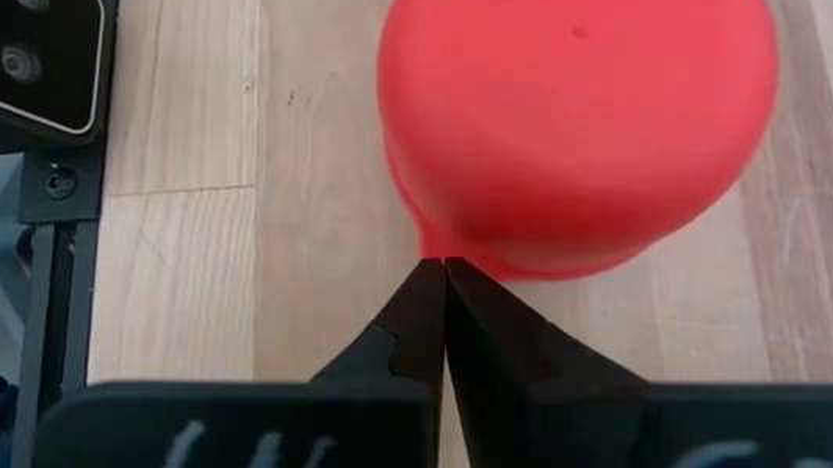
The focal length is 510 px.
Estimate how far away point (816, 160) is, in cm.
10.9
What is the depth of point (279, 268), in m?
0.122
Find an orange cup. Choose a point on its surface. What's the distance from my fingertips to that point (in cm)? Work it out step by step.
Where the fingertips would meet: pixel (439, 275), depth ≈ 10.9 cm
Orange cup: pixel (578, 57), depth ≈ 7.3 cm
Forward = object depth − fingertip depth = 7.3 − 10.9 = -3.6 cm
Right of the fingertips ≈ 1.7 cm
Down from the fingertips ≈ -3.7 cm
Total distance = √(forward² + right² + down²) = √((-3.6)² + 1.7² + (-3.7)²) = 5.4 cm
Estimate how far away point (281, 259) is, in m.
0.123
